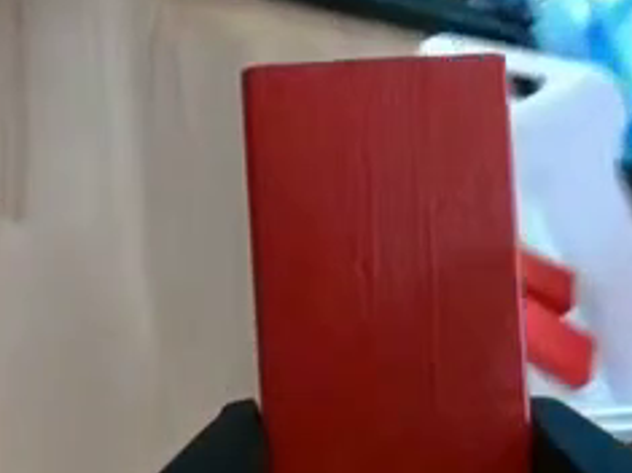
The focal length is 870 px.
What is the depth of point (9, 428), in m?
0.324
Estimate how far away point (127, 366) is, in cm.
35.7
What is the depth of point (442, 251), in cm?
10.1
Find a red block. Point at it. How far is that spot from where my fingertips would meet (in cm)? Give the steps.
Where the fingertips would meet: at (392, 436), depth ≈ 10.9 cm
Red block: at (383, 224), depth ≈ 10.1 cm
Forward = object depth - fingertip depth = 10.1 - 10.9 = -0.8 cm
Right of the fingertips ≈ -0.2 cm
Down from the fingertips ≈ -2.6 cm
Straight-line distance = √(forward² + right² + down²) = √((-0.8)² + (-0.2)² + (-2.6)²) = 2.7 cm
